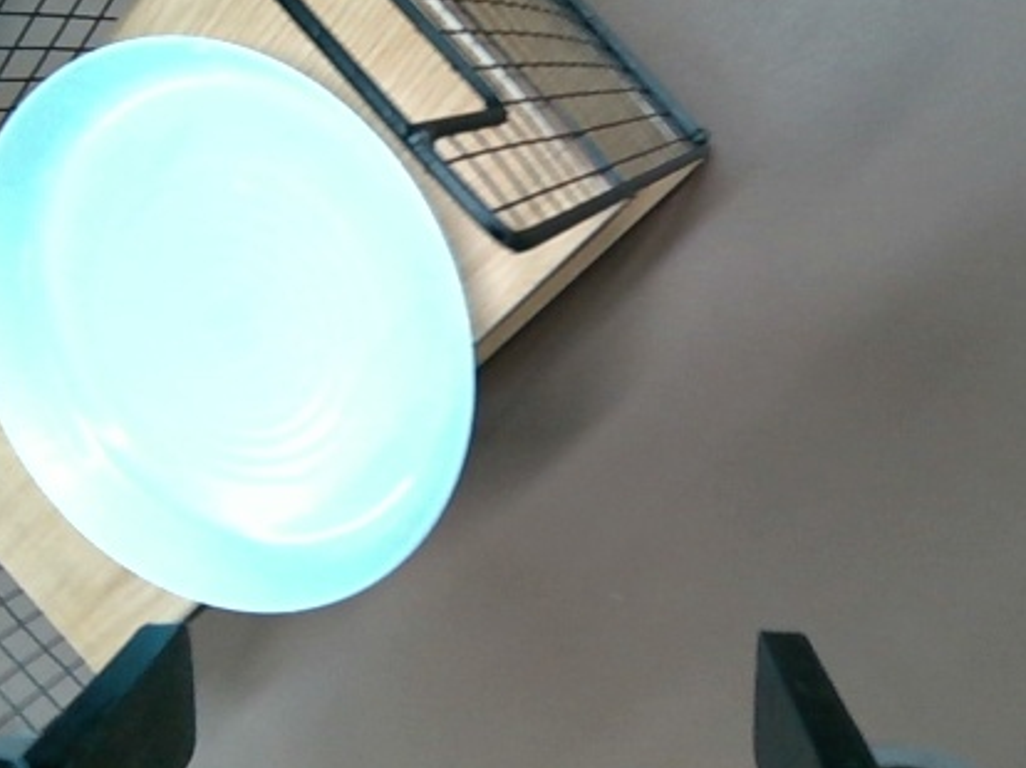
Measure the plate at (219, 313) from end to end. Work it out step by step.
Physical size ≈ 18.5 cm
Edges: (85, 55), (354, 594)
Size in the image = √((354 − 85)² + (594 − 55)²) = 602 px
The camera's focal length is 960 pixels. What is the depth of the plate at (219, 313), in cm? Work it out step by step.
Depth = focal length × physical size / size in the image = 960 × 18.5 / 602 = 29.5 cm
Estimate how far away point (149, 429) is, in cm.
33.6
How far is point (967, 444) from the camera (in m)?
0.41
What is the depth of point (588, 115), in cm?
31.0
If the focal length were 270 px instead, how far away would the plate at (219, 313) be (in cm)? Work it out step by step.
Depth = focal length × physical size / size in the image = 270 × 18.5 / 602 = 8.3 cm
